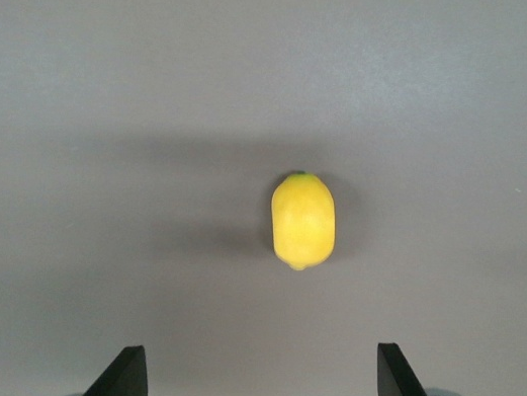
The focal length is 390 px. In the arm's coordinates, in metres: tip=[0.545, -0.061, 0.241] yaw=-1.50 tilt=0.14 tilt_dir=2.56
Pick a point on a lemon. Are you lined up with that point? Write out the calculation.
Lemon: pixel (301, 201)
Where the gripper would land: (291, 229)
Offset right in the picture ≈ 0.009 m
Offset up in the picture ≈ 0.024 m
Picture right, in the arm's axes = (cos(yaw), sin(yaw)) = (cos(-1.50), sin(-1.50)) = (0.071, -0.997)
Picture up, in the arm's axes = (-sin(yaw), cos(yaw)) = (0.997, 0.071)
Move = offset right · picture right + offset up · picture up = 0.009 · (0.071, -0.997) + 0.024 · (0.997, 0.071) = (0.025, -0.007) m
New position = tip + move = (0.545, -0.061) + (0.025, -0.007) = (0.570, -0.068) m
Length of the move = √(0.025² + (-0.007)²) = 0.026 m
Lined up (within 0.02 m)? 0.026 ≥ 0.02, so no
